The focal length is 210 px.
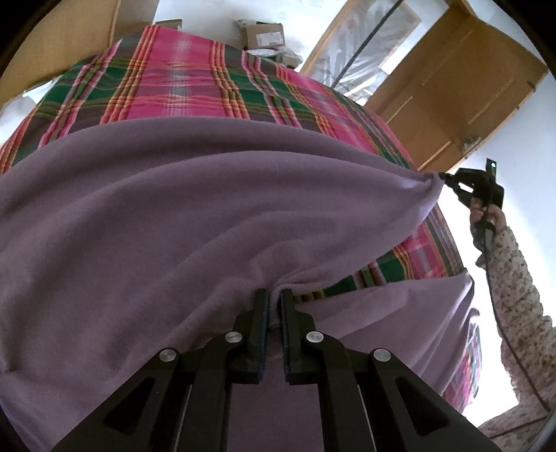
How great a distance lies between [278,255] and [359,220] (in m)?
0.091

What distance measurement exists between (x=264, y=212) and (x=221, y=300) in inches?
2.54

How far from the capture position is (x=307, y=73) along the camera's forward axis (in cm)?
108.0

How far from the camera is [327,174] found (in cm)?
17.4

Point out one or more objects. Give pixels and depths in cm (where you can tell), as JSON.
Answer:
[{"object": "floral sleeve", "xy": [514, 278]}, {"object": "lilac fleece garment", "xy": [174, 216], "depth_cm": 11.8}]

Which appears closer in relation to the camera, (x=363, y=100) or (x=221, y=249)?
(x=221, y=249)

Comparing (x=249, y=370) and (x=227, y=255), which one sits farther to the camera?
(x=227, y=255)

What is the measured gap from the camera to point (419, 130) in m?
1.124

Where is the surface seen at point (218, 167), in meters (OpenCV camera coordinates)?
(-0.038, -0.046, 0.130)

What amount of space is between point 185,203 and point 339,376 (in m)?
0.120

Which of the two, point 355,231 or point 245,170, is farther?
point 355,231

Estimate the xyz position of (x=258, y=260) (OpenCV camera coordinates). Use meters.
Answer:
(-0.011, 0.013, 0.129)

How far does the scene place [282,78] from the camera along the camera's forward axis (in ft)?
1.115

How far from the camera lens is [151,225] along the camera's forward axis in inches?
4.34

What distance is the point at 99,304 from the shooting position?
8.2 cm

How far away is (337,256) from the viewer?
6.21 inches

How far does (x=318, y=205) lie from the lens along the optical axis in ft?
0.548

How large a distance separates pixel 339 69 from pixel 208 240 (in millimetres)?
1883
